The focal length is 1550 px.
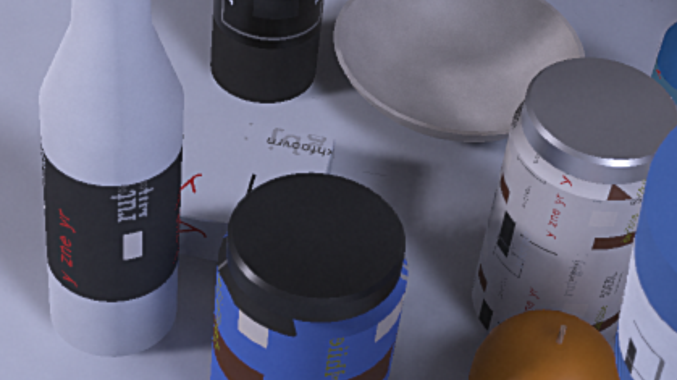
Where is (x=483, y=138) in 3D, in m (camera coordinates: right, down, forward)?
(0.077, -0.027, 0.820)

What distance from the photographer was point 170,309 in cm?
73.6

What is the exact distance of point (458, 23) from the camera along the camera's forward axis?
0.915 metres

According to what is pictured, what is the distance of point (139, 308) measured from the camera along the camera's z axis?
713 mm

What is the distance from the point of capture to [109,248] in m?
0.678

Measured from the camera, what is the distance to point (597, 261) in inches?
27.36

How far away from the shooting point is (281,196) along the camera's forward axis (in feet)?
2.160

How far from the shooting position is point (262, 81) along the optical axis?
0.852 meters

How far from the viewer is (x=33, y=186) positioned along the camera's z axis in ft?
2.636

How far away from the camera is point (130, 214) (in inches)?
26.19
